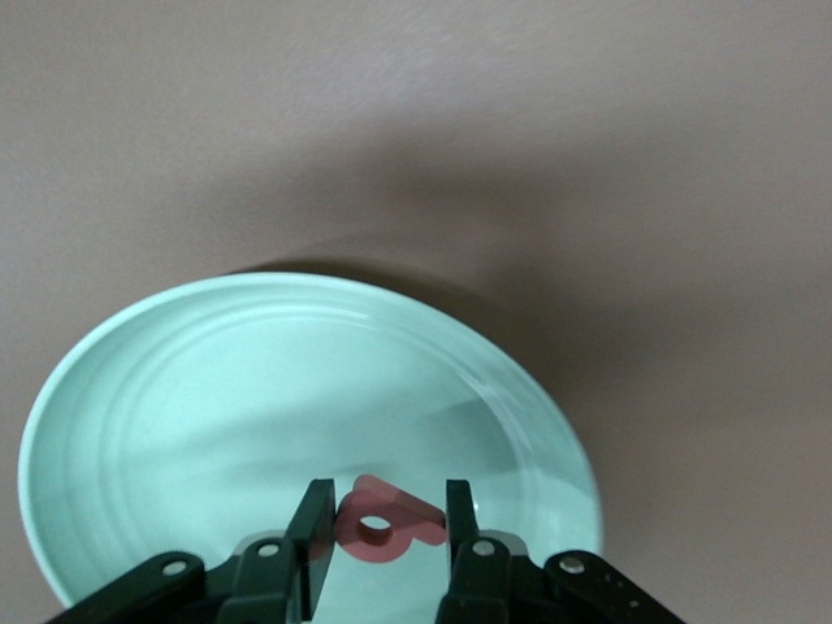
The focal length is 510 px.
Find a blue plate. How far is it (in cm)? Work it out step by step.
Position in the image: (186, 423)
Opposite edges: (22, 450), (553, 404)
Size in the image = √((553 - 22)² + (450 - 404)²) = 533 px
True size ≈ 17.1 cm
Depth = focal length × true size / size in the image = 510 × 17.1 / 533 = 16.4 cm
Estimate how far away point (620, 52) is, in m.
0.141
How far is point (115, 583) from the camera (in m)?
0.103
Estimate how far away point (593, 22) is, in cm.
13.9
